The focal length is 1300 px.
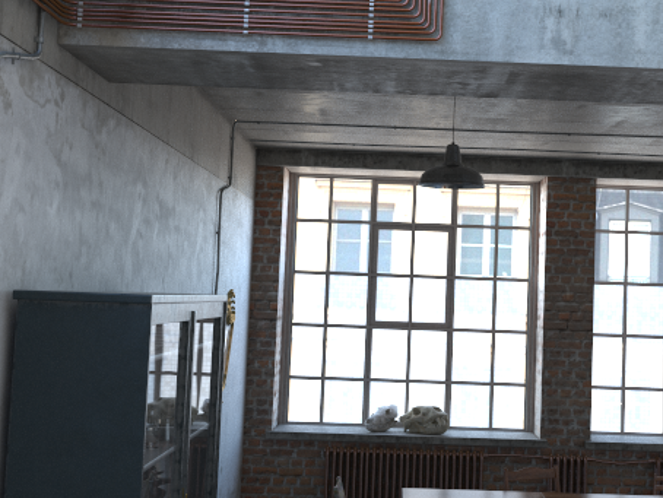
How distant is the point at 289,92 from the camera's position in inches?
404

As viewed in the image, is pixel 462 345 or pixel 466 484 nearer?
pixel 466 484

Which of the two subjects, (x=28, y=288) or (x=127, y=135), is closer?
(x=28, y=288)

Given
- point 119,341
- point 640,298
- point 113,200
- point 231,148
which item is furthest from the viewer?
point 640,298

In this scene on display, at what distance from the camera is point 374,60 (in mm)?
6057

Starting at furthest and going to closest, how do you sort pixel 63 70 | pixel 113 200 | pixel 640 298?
pixel 640 298, pixel 113 200, pixel 63 70

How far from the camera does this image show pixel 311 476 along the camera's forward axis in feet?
46.7

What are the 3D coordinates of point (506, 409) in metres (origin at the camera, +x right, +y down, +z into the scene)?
(2.01, 1.84, 14.92)

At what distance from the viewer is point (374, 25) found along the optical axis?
19.5ft

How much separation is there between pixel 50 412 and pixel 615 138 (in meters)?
7.89

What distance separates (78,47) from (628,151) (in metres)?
8.20

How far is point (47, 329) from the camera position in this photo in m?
5.45

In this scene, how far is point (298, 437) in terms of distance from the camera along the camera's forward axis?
1416cm

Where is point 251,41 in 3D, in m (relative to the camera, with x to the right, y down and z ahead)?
(-0.37, -0.96, 5.99)

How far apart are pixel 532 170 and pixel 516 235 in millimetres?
1112

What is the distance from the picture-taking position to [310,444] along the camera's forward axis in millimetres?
14241

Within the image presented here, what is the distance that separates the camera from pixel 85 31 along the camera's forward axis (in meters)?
6.03

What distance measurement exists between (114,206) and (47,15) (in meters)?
1.75

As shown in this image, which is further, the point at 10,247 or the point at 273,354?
the point at 273,354

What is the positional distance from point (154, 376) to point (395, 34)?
6.17 ft

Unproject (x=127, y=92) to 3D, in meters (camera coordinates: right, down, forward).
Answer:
(-1.18, -0.91, 7.60)

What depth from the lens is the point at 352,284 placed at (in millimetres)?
15055

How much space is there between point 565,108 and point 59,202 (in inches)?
210
